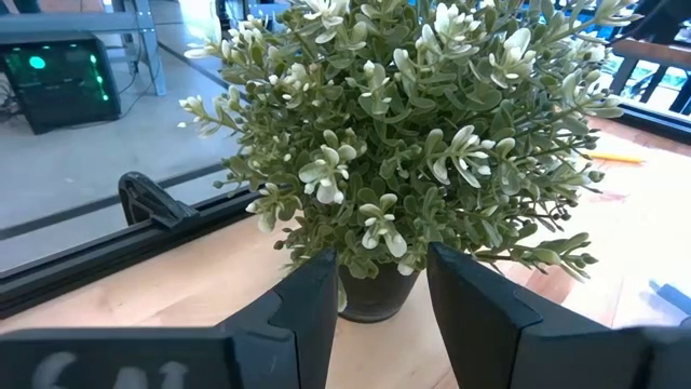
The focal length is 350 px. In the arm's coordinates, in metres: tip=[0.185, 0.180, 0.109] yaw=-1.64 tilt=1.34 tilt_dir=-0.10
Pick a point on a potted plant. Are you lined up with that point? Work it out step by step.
Potted plant: at (408, 124)
Where the gripper would land if lowered vertically: (381, 258)
Gap right in the picture ≈ 0.011 m
Gap up in the picture ≈ 0.054 m
Picture right, in the arm's axes = (cos(yaw), sin(yaw)) = (cos(-1.64), sin(-1.64)) = (-0.069, -0.998)
Picture up, in the arm's axes = (-sin(yaw), cos(yaw)) = (0.998, -0.069)
Move = gap right × picture right + gap up × picture up = 0.011 × (-0.069, -0.998) + 0.054 × (0.998, -0.069) = (0.053, -0.015) m
New position = tip + move = (0.185, 0.180) + (0.053, -0.015) = (0.238, 0.165) m
Length of the move = √(0.053² + (-0.015)²) = 0.055 m
Lined up (within 0.02 m)? 0.055 ≥ 0.02, so no
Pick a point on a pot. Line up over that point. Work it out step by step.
Pot: at (378, 295)
Where the gripper would land if lowered vertically: (381, 258)
Gap right in the picture ≈ 0.019 m
Gap up in the picture ≈ 0.069 m (measured parallel to the ground, though from here the point appears below the landing spot)
Picture right, in the arm's axes = (cos(yaw), sin(yaw)) = (cos(-1.64), sin(-1.64)) = (-0.069, -0.998)
Picture up, in the arm's axes = (-sin(yaw), cos(yaw)) = (0.998, -0.069)
Move = gap right × picture right + gap up × picture up = 0.019 × (-0.069, -0.998) + 0.069 × (0.998, -0.069) = (0.068, -0.024) m
New position = tip + move = (0.185, 0.180) + (0.068, -0.024) = (0.253, 0.156) m
Length of the move = √(0.068² + (-0.024)²) = 0.072 m
Already lined up (within 0.02 m)? 0.072 ≥ 0.02, so no
